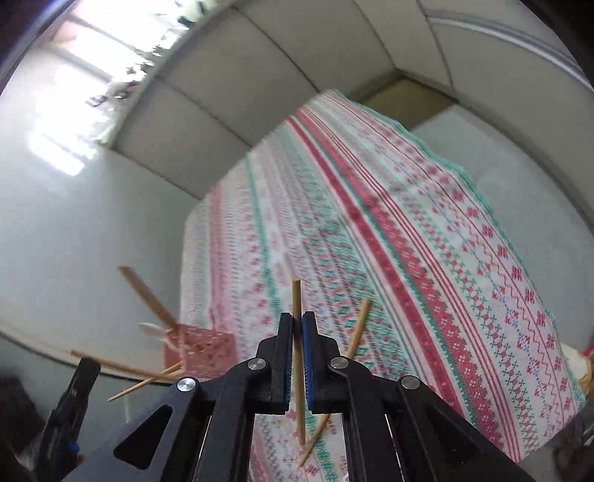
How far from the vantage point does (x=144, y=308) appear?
0.601m

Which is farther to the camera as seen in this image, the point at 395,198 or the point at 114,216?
the point at 114,216

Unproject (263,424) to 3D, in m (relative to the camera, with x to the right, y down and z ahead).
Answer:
(-0.051, 0.236, 0.265)

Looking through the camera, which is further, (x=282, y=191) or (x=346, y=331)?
(x=282, y=191)

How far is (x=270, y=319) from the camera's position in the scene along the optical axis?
328 millimetres

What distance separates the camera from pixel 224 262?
460 mm

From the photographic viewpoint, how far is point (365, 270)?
26.6 centimetres

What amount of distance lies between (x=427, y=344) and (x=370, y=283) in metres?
0.097

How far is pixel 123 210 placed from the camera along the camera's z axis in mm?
676

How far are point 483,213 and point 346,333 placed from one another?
217 mm

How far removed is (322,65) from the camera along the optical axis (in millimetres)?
697

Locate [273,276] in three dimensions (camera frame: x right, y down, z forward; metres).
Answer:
(-0.039, 0.024, 0.351)

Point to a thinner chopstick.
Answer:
(297, 356)

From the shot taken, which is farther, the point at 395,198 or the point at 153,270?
the point at 153,270

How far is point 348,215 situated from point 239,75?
82.6 centimetres

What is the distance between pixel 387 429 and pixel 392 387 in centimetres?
2.3

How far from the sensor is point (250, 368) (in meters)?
0.078

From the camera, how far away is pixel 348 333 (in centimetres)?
25.2
